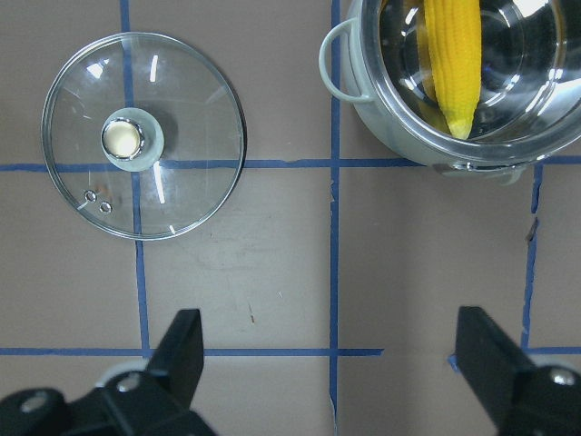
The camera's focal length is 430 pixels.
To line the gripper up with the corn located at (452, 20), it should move 124 millimeters to the right and 167 millimeters up.
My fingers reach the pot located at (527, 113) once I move 212 millimeters to the right, 85 millimeters up and 293 millimeters forward.
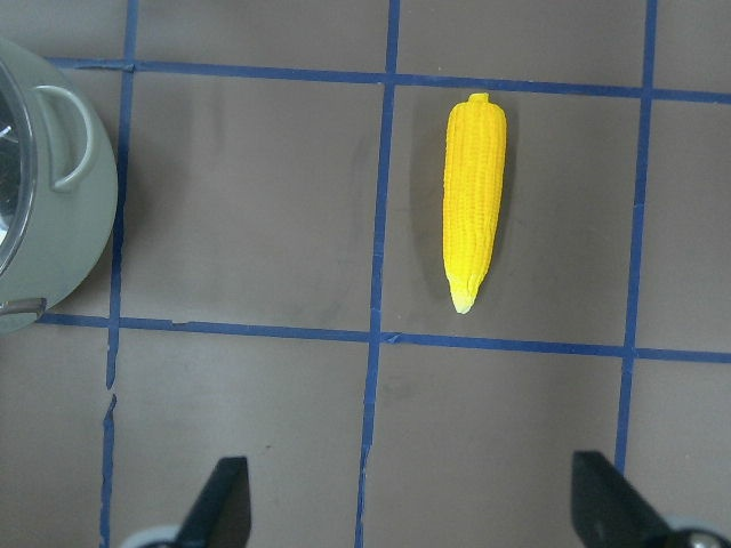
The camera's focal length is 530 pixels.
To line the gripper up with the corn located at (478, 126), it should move 78 millimeters to the right and 153 millimeters up.
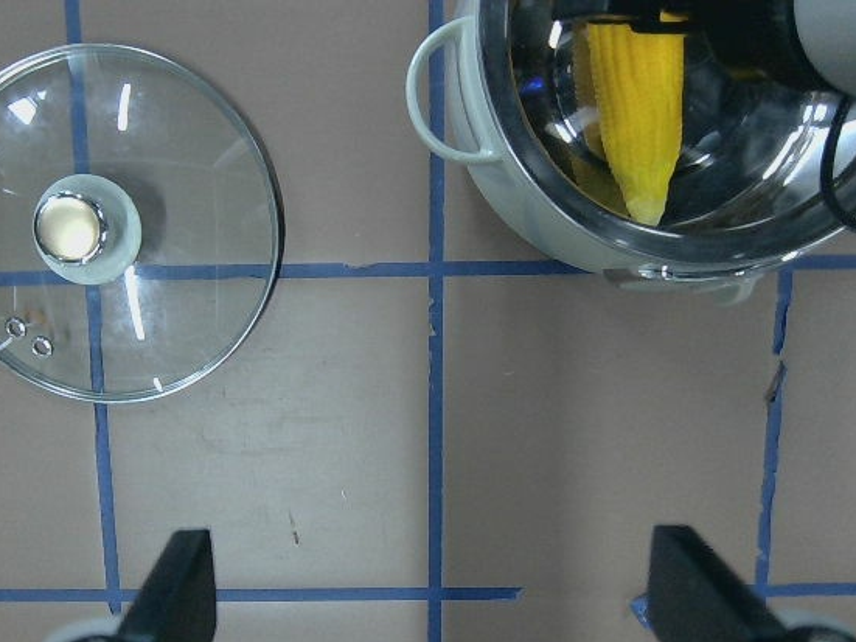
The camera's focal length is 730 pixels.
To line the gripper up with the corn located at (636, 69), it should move 122 millimeters to the right and 149 millimeters up.
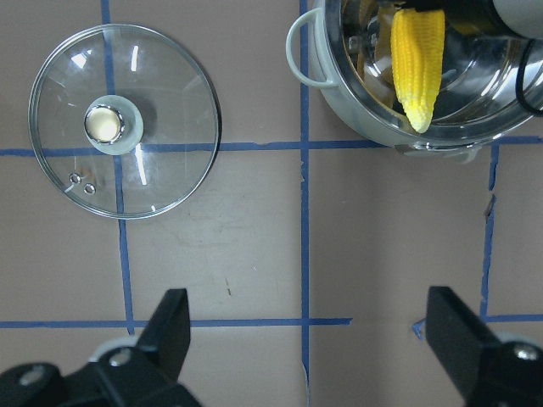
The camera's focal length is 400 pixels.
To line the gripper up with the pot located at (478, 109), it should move 190 millimeters to the right and 80 millimeters up.
